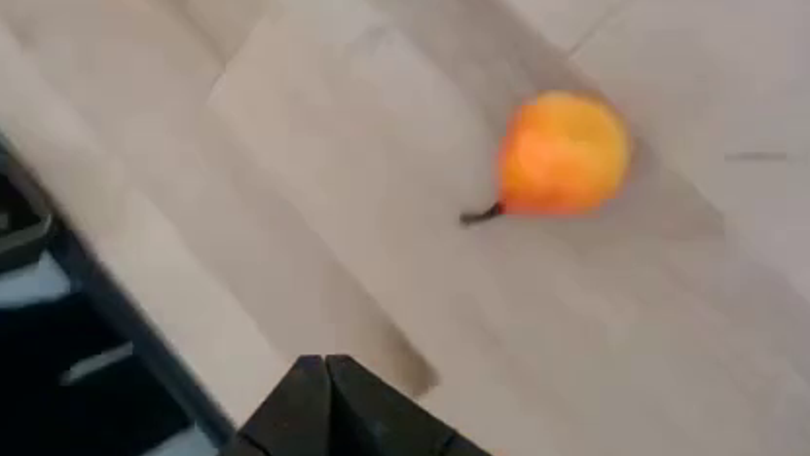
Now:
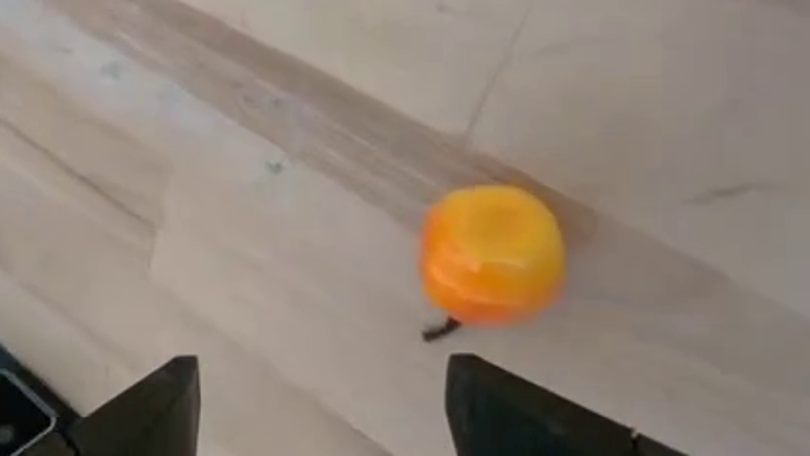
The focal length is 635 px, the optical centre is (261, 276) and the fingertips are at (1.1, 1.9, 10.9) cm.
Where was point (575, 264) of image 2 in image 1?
[626, 184]
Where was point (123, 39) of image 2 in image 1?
out of view
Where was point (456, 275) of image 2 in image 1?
[539, 159]
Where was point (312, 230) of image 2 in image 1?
[390, 100]
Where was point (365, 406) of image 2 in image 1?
[380, 269]
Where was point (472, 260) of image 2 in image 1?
[555, 149]
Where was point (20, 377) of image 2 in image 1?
[15, 172]
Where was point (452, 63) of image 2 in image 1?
out of view
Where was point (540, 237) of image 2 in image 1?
[616, 147]
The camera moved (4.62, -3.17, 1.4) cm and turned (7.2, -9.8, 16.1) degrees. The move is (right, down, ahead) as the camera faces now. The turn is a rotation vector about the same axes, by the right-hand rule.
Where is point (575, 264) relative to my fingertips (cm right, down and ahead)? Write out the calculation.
Same point in image 1: (626, 184)
Lens distortion: small
With the camera's turn undone = (626, 184) rotated by (-7.2, 9.8, -16.1) degrees = (742, 135)
Disparity in x = 742 − 575 = 167 px
Pixels from centre = 742 − 261 = 481 px
Depth = (focal length × move right − pixels from centre × move ahead) / disparity = (635 × 4.62 − 481 × 1.4) / 167 = (2933.7 − 673.4) / 167 = 2260.3 / 167 = 13.5 cm
Right of the camera = (x − centre x) × depth / focal length = (575 − 261) × 13.5 / 635 = 6.7 cm
Down from the camera = (y − centre y) × depth / focal length = (264 − 276) × 13.5 / 635 = -0.3 cm
Offset = (right, down, depth) − fingertips = (6.7, -0.3, 13.5) − (1.1, 1.9, 10.9) = (5.6, -2.2, 2.6) cm
Would closing now pinch that exact spot? no
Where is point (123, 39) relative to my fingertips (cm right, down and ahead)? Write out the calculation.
Same point in image 1: out of view, so can't triangulate
Depth by eye ≈ 19.6 cm
Right of the camera = (x − centre x) × depth / focal length = (123 − 261) × 19.6 / 635 = -4.3 cm
Down from the camera = (y − centre y) × depth / focal length = (39 − 276) × 19.6 / 635 = -7.3 cm
Offset = (right, down, depth) − fingertips = (-4.3, -7.3, 19.6) − (1.1, 1.9, 10.9) = (-5.4, -9.2, 8.7) cm
Would closing now pinch that exact spot? no
